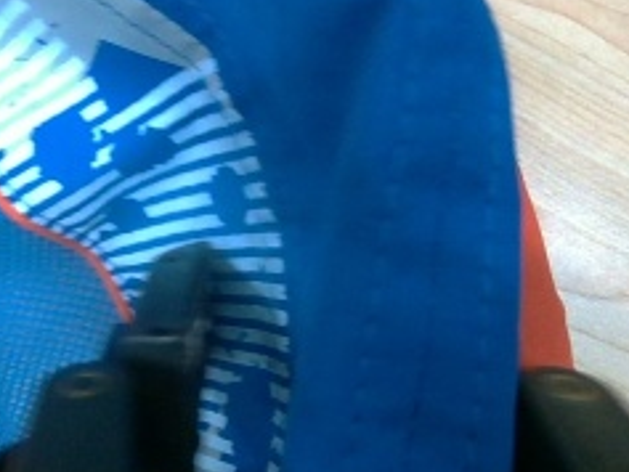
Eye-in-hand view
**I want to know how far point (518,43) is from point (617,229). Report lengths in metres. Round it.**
The distance is about 0.06 m.

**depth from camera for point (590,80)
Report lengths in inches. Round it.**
About 7 in.

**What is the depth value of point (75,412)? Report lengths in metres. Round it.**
Approximately 0.06 m.

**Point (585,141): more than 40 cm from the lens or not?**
No.

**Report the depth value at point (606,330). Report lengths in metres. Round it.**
Point (606,330) sits about 0.16 m away.

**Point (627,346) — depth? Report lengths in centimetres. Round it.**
It's 16 cm away.

